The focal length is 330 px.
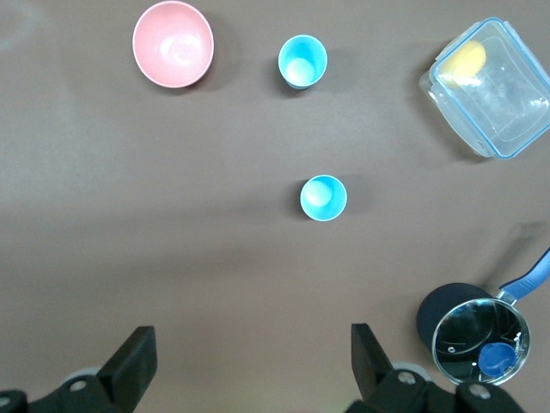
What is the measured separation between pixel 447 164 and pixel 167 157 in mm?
522

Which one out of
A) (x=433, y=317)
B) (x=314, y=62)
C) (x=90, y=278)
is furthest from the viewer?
(x=90, y=278)

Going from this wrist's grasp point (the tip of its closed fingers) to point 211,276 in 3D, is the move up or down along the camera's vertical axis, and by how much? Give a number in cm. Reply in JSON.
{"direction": "down", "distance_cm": 7.6}

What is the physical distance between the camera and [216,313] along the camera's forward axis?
26.28 inches

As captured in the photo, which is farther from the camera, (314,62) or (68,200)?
(68,200)

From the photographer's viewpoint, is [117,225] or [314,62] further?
[117,225]

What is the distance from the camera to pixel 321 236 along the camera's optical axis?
2.102 ft

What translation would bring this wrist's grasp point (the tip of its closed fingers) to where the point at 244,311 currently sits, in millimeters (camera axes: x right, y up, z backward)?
(-55, -147, -502)

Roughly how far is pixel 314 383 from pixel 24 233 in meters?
0.658

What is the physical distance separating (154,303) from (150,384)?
181 mm

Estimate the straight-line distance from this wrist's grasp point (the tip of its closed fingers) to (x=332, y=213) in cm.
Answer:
44.7

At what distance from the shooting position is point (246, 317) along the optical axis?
668 mm

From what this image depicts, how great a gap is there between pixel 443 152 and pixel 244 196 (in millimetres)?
379

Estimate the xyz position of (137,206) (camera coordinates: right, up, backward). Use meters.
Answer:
(-0.269, 0.003, -0.637)

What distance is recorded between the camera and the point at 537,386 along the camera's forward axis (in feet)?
2.218

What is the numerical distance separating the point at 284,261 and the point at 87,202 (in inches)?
15.63

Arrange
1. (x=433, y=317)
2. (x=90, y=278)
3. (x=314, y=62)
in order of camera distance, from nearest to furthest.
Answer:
(x=314, y=62), (x=433, y=317), (x=90, y=278)

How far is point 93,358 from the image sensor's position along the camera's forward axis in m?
0.690

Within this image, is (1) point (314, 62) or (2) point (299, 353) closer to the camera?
(1) point (314, 62)

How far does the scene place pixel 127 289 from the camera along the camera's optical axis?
2.179 feet

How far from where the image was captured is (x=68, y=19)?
23.04 inches

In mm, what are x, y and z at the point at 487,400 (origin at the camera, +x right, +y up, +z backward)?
(58, -53, -91)

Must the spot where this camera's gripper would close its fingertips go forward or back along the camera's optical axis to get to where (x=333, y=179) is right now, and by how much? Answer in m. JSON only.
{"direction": "forward", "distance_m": 0.425}

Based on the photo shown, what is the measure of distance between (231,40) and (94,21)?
0.810 feet

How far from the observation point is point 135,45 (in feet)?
1.797

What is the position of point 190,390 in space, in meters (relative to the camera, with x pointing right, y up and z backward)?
(-0.182, -0.383, -0.693)

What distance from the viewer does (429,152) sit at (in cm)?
61.1
